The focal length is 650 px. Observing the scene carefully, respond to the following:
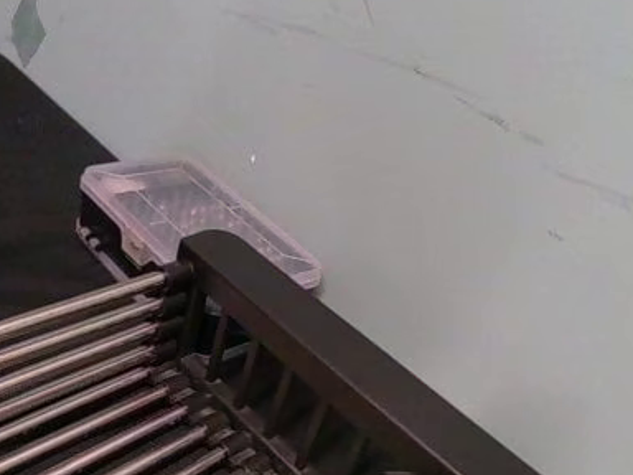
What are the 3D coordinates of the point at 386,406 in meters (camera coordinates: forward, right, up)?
(0.260, 0.028, -0.069)

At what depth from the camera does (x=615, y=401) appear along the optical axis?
0.303m

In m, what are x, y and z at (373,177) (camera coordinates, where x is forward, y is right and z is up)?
(0.385, 0.033, 0.034)

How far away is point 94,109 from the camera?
0.606 meters

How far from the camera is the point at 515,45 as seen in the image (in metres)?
0.312

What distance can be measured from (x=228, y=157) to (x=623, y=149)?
10.83 inches

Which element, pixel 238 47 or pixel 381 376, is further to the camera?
pixel 238 47

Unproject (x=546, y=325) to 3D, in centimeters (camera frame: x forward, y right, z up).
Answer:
(32.2, 11.4, -4.4)

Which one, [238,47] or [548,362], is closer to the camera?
[548,362]

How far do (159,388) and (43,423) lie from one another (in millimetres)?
60

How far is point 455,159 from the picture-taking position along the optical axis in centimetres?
34.4

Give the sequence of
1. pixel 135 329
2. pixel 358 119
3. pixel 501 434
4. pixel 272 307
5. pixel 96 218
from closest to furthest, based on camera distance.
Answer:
pixel 272 307, pixel 135 329, pixel 501 434, pixel 358 119, pixel 96 218

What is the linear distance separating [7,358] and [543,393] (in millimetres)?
255

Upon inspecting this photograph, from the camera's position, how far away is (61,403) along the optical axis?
309 millimetres

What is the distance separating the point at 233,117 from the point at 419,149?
0.529 ft

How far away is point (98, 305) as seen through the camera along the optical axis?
0.291 metres

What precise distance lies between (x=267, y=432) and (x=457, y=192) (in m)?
0.158

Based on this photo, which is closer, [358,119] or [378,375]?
[378,375]

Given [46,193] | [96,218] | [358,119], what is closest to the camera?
[358,119]

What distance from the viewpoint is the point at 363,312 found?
1.335 feet

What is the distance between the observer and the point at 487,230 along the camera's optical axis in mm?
337

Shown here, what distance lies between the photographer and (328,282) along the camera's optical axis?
0.425 meters

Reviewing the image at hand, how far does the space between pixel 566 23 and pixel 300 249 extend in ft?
0.656
